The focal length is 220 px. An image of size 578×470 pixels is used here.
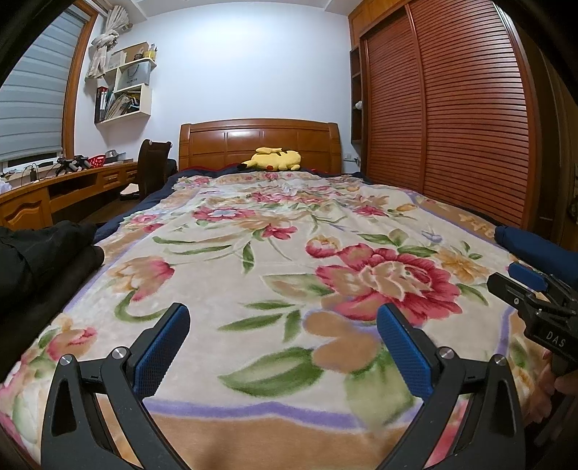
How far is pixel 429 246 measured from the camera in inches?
17.04

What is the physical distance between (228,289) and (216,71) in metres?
1.861

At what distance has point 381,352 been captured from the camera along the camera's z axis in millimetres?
185

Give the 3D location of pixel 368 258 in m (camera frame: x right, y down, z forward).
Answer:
(0.144, 0.042, 0.385)

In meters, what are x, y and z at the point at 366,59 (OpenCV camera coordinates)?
(0.591, -1.324, 1.225)

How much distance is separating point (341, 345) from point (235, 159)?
1.603m

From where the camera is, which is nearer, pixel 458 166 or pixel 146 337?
pixel 146 337

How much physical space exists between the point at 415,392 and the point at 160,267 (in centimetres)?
37.1

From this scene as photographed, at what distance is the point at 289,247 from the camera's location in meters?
0.429

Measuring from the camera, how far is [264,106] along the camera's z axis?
158.2 cm

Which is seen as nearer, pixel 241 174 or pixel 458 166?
pixel 458 166

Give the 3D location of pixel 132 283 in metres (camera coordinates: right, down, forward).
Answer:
(-0.234, 0.070, 0.271)

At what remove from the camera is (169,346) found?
8.0 cm

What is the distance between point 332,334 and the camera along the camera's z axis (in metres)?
0.214

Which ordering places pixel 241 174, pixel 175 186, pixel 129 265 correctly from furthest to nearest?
1. pixel 241 174
2. pixel 175 186
3. pixel 129 265

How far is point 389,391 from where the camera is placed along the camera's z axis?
0.462 feet

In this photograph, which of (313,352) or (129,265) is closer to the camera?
(313,352)

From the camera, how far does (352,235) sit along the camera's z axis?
19.53 inches

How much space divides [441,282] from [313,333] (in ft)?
0.798

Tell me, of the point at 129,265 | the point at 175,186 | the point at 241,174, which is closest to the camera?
the point at 129,265

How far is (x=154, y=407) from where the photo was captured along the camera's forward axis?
112mm

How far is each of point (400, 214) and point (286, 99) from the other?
1.440 meters

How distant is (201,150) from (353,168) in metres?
1.267
